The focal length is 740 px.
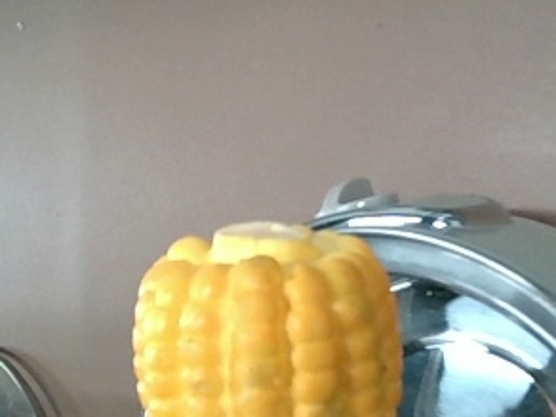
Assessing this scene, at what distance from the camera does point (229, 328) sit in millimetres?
120

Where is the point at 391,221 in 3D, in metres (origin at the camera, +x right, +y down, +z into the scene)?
(0.044, 0.005, 0.284)

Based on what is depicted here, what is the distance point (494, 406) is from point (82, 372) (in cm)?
35.3

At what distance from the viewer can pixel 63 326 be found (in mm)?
589

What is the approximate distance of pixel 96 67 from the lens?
1.880 ft

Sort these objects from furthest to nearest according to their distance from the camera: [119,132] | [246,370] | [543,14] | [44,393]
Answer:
[44,393]
[119,132]
[543,14]
[246,370]

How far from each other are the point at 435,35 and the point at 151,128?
225 millimetres

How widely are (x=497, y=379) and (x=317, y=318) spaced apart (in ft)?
0.737

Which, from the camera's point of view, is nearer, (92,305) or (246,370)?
(246,370)

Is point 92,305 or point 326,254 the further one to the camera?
point 92,305

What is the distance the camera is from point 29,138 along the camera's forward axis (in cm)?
62.1

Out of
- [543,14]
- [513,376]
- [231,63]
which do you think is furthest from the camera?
[231,63]

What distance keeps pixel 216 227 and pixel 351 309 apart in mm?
380

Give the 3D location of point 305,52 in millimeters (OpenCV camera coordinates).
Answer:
(18, -97, 455)

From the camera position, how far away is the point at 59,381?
1.937ft

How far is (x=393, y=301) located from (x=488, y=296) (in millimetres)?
129

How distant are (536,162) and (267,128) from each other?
0.175m

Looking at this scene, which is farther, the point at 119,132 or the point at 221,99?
the point at 119,132

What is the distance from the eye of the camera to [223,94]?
0.495 m

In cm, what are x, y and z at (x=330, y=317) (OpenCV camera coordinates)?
(0.9, 1.7, 11.9)

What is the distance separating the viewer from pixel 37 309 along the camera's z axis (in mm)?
611

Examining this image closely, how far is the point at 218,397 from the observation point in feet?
0.398

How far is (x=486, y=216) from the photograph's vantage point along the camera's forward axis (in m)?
0.297
